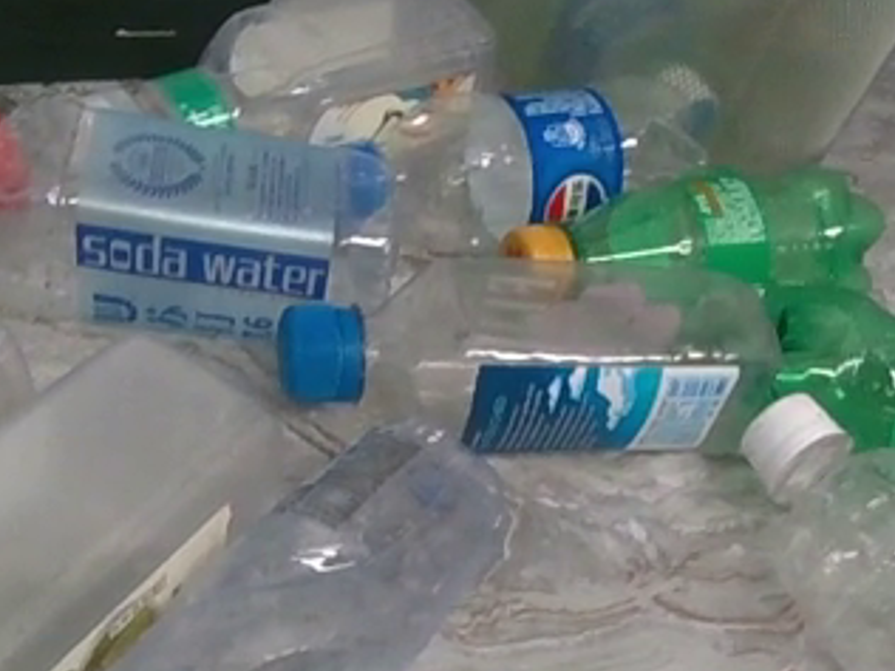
- Is it false that the blue-labelled bottle seen at (75, 213) is smaller than the blue label seen at (553, 409) in real life?
= yes
- Going straight to the green bottle seen at (800, 227) from the labelled bottle seen at (516, 355), does the wrist move toward the image's left or right side?
= right
- Would the gripper need to open wider for the blue label seen at (553, 409) than for the labelled bottle seen at (516, 355)?
= no
- If the arm picks up objects in order from the left of the image to the right, which does it grab first, the blue label seen at (553, 409) or the green bottle seen at (800, 227)?
= the blue label
- Which direction, left or right from the camera's perspective, does the blue-labelled bottle seen at (75, 213) travel if someone pushes it directly away from the labelled bottle seen at (516, 355)?
= left
- Trimming the image upward from its lower edge, which of the green bottle seen at (800, 227) or the blue label seen at (553, 409) is the first to be trimmed off?
= the blue label
